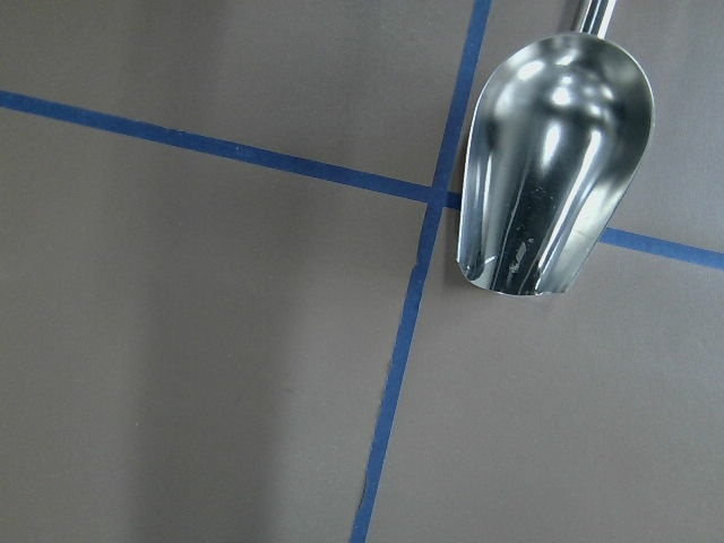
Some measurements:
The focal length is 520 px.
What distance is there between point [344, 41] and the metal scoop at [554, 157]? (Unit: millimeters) I get 143 mm.
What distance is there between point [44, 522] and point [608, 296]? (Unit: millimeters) I get 384 mm.
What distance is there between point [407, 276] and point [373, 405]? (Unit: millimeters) I get 84 mm.
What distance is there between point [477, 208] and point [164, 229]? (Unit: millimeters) I get 190 mm.
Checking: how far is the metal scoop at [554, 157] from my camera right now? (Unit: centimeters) 29.4 cm, roughly.
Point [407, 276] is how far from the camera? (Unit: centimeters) Approximately 32.7 cm.
